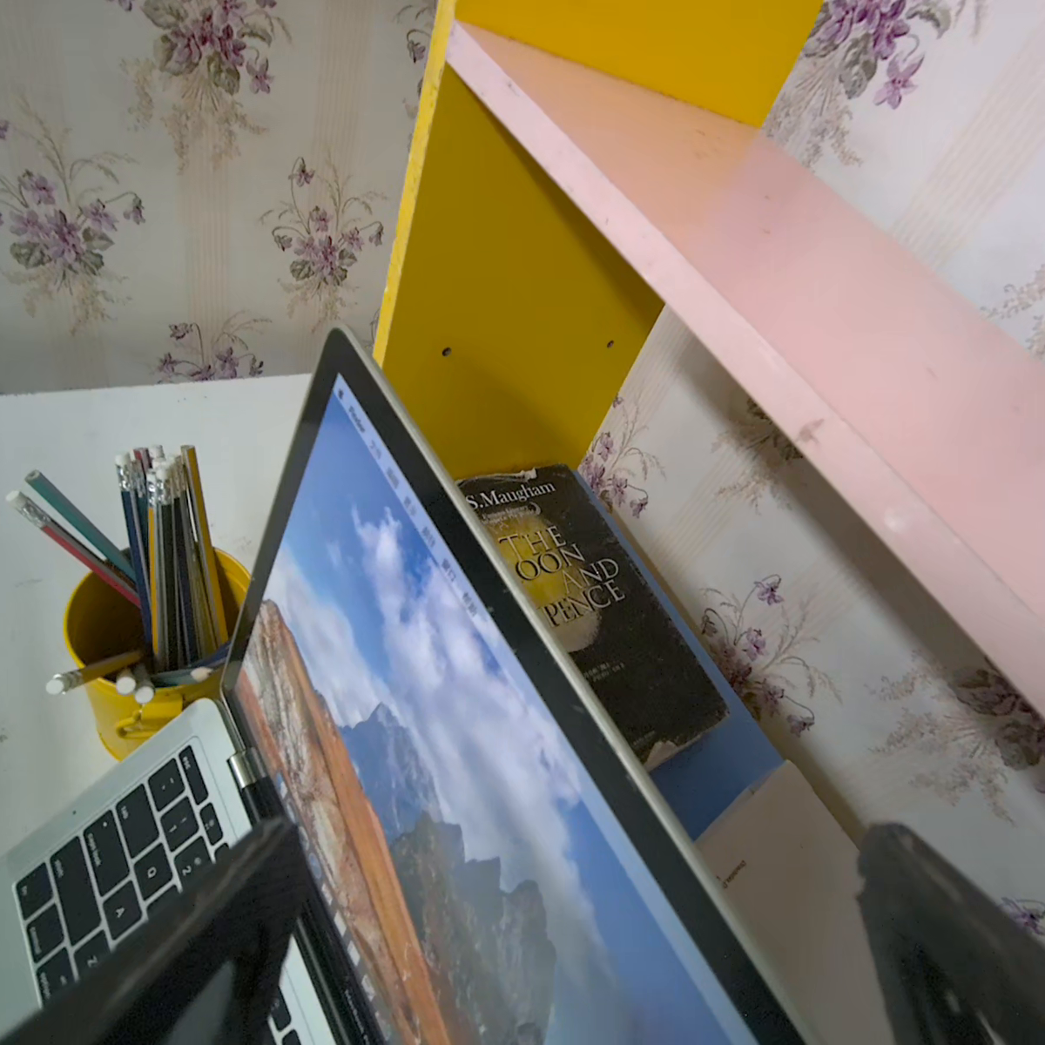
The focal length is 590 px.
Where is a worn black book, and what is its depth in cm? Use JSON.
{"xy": [595, 600], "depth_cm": 40.2}
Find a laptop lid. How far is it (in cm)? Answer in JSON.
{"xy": [531, 916], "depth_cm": 15.2}
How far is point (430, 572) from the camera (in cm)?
16.2
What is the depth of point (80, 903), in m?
0.27
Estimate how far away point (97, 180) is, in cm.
47.8
